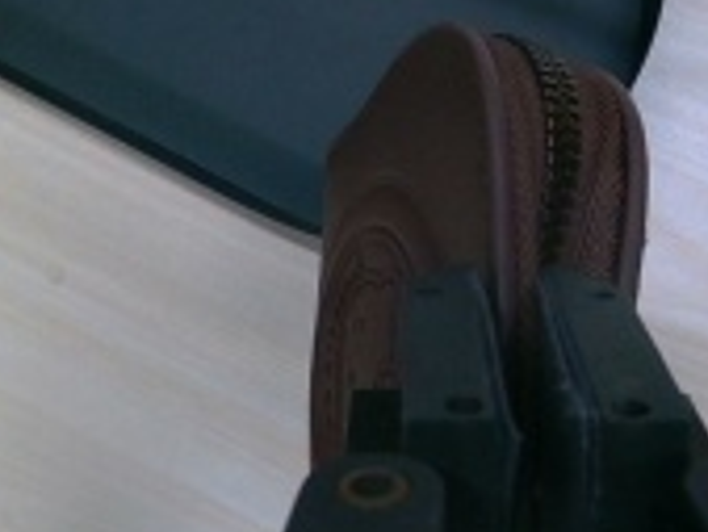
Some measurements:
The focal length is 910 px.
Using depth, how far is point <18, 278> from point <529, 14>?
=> 18.4 cm
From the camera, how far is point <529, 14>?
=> 27.6 cm
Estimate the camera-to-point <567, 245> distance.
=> 12.9 cm
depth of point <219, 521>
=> 30.0 cm
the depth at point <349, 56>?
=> 28.6 cm
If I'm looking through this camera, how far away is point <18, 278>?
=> 30.7 cm
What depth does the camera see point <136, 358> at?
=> 30.2 cm
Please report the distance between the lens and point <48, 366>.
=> 30.6 cm
